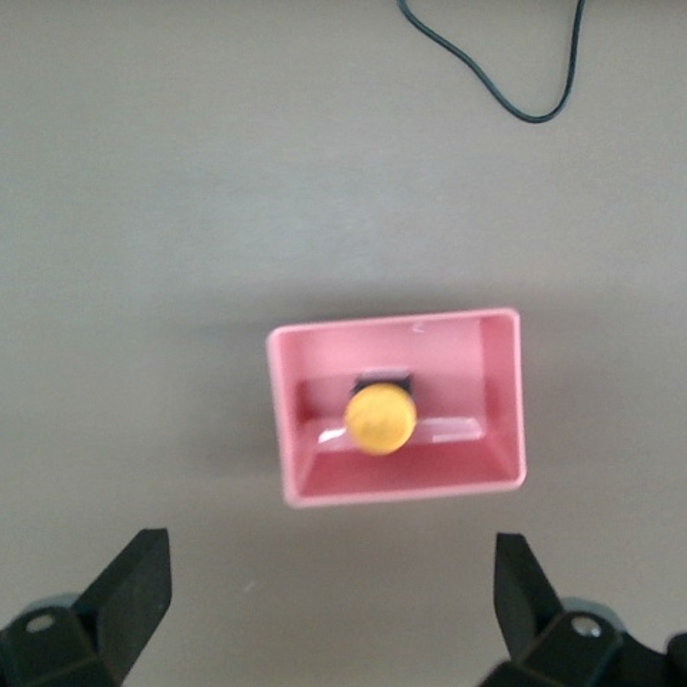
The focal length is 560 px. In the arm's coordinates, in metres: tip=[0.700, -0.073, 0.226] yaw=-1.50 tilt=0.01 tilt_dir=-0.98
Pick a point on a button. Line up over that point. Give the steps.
Button: pixel (381, 418)
Spot straight below the gripper: (351, 420)
Gap right in the image ≈ 0.017 m
Gap up in the image ≈ 0.001 m
Image right, in the arm's axes = (cos(yaw), sin(yaw)) = (cos(-1.50), sin(-1.50)) = (0.071, -0.997)
Image up, in the arm's axes = (-sin(yaw), cos(yaw)) = (0.997, 0.071)
Move = gap right * image right + gap up * image up = 0.017 * (0.071, -0.997) + 0.001 * (0.997, 0.071) = (0.002, -0.017) m
Target = tip + move = (0.700, -0.073) + (0.002, -0.017) = (0.702, -0.090) m
Distance to move = sqrt(0.002^2 + (-0.017)^2) = 0.017 m
Lined up before the move (within 0.02 m)? 0.017 < 0.02, so yes
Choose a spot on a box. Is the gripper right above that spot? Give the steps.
Box: pixel (507, 388)
Spot straight below the gripper: (351, 420)
Gap right in the image ≈ 0.099 m
Gap up in the image ≈ 0.010 m
Image right, in the arm's axes = (cos(yaw), sin(yaw)) = (cos(-1.50), sin(-1.50)) = (0.071, -0.997)
Image up, in the arm's axes = (-sin(yaw), cos(yaw)) = (0.997, 0.071)
Move = gap right * image right + gap up * image up = 0.099 * (0.071, -0.997) + 0.010 * (0.997, 0.071) = (0.017, -0.098) m
Target = tip + move = (0.700, -0.073) + (0.017, -0.098) = (0.717, -0.171) m
Distance to move = sqrt(0.017^2 + (-0.098)^2) = 0.099 m
Lined up (within 0.02 m)? 0.099 >= 0.02, so no
